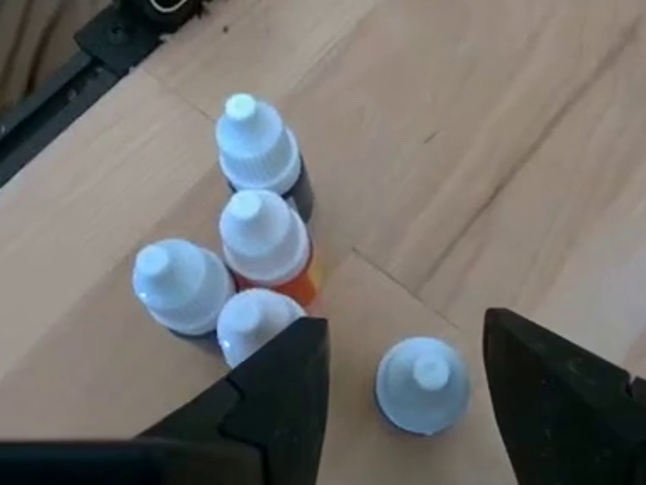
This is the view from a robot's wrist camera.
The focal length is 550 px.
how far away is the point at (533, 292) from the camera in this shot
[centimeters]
Approximately 13.8 centimeters.
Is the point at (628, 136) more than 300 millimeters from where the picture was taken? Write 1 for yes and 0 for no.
0
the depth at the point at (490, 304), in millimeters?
Approximately 138 millimeters.
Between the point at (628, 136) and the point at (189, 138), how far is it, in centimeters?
Approximately 12.6 centimeters.
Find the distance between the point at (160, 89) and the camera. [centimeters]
Approximately 17.0 centimeters.
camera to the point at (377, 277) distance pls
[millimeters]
Approximately 143 millimeters.
